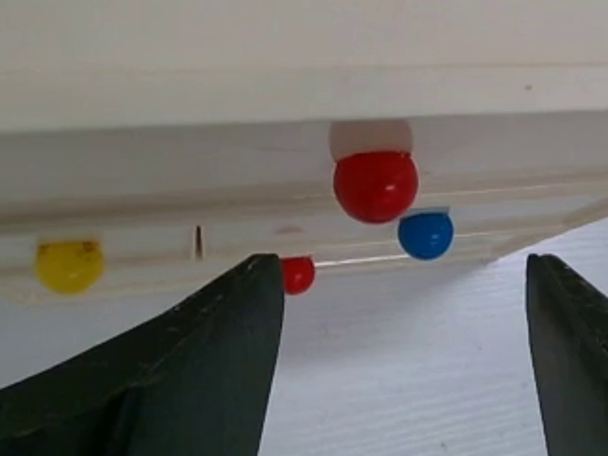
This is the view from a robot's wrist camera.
the coloured knobs @ (375, 184) camera depth - 16.2 cm
range to the surface at (224, 267) - 30.4 cm
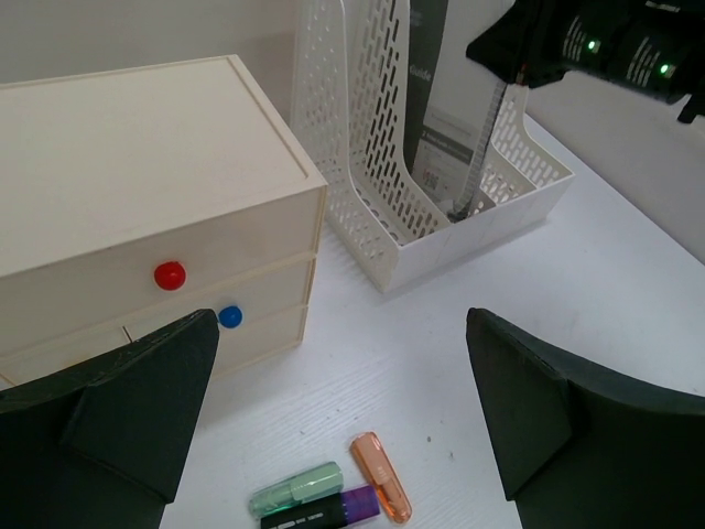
the drawer box @ (143, 165) camera depth - 27.6 cm
range to the surface at (348, 207) - 53.5 cm
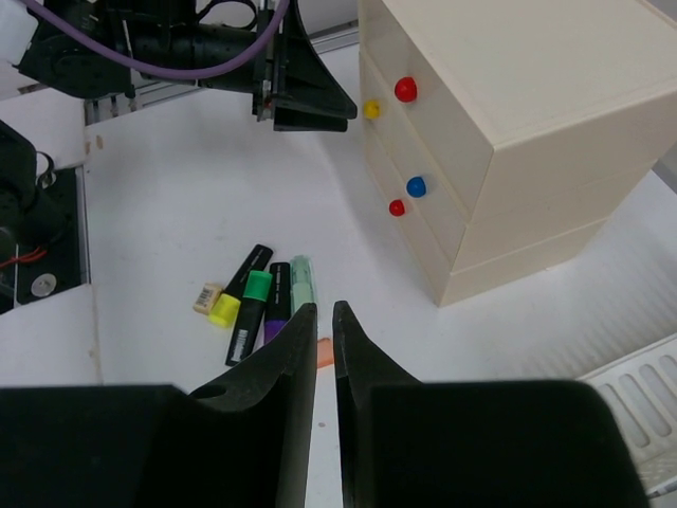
the markers @ (263, 302) camera depth - 44.8 cm
range to the surface at (373, 236) - 49.8 cm
